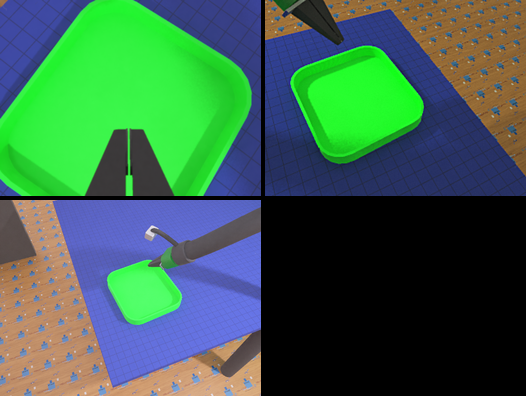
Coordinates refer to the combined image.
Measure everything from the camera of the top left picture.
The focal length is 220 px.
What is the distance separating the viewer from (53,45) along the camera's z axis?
316 millimetres

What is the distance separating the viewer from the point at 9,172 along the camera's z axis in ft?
0.88

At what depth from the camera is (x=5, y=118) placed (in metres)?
0.27

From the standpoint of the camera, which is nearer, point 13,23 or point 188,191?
point 188,191

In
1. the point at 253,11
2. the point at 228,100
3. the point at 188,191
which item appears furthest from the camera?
the point at 253,11

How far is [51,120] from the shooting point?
29.7cm

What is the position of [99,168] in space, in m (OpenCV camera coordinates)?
(-0.014, 0.032, 0.101)

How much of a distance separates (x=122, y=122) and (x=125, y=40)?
0.12 metres

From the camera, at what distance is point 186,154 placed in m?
0.30

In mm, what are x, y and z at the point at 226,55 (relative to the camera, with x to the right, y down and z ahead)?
(140, -63, 323)

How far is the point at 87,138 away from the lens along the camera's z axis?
0.29 metres

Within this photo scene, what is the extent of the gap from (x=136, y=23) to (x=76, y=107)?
0.484 ft

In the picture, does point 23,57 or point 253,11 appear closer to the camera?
point 23,57

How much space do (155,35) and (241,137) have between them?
186 millimetres

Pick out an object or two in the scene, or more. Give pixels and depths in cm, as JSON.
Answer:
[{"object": "tray", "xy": [123, 89], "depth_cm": 30.6}]

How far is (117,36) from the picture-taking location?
0.32m

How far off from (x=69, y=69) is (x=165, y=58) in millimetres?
135

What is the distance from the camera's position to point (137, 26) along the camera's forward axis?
1.054 ft
